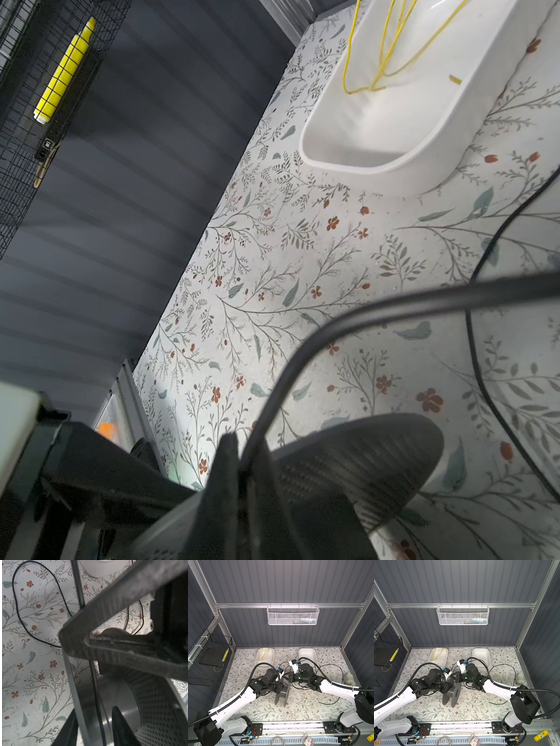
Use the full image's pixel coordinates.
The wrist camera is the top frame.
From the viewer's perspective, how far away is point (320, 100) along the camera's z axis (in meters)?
0.357

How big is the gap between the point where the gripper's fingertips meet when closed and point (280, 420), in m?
0.248

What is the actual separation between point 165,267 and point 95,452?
1.781 feet

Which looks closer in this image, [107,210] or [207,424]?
[207,424]

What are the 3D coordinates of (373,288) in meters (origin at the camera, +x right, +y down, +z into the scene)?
(0.087, 0.007, 0.309)

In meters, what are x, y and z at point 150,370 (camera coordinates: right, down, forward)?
(-0.234, 0.151, 0.542)

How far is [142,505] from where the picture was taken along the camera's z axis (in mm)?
117

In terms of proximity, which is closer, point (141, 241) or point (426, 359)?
point (426, 359)

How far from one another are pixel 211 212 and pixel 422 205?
44.3 cm

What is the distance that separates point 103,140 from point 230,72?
26.7cm

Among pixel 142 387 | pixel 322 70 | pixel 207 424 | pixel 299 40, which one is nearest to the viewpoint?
pixel 207 424

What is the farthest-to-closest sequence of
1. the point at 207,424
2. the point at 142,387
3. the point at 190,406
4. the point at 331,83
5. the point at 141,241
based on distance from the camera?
the point at 141,241 > the point at 142,387 > the point at 190,406 > the point at 207,424 > the point at 331,83

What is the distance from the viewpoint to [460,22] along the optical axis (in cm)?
34.2

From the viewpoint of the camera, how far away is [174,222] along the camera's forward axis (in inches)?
23.88

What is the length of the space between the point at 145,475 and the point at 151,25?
0.608 meters

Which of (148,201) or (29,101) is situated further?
(148,201)

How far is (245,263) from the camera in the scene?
46.3cm

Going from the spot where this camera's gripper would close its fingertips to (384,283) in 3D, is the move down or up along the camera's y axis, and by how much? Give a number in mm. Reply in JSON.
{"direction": "up", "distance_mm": 45}

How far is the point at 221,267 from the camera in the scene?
50.2 centimetres

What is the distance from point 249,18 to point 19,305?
0.637 m

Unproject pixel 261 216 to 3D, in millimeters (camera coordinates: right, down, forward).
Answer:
(-30, -91, 474)

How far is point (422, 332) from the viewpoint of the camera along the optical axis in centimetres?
26.8

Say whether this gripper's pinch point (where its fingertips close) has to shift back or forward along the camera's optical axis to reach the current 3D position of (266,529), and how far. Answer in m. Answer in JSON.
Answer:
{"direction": "back", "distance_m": 0.033}

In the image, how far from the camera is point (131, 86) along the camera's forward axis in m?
0.490

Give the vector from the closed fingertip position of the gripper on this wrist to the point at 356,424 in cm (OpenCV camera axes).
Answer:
(3.6, -0.4, 1.4)

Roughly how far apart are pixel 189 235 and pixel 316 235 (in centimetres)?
34.3

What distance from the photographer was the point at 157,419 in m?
0.477
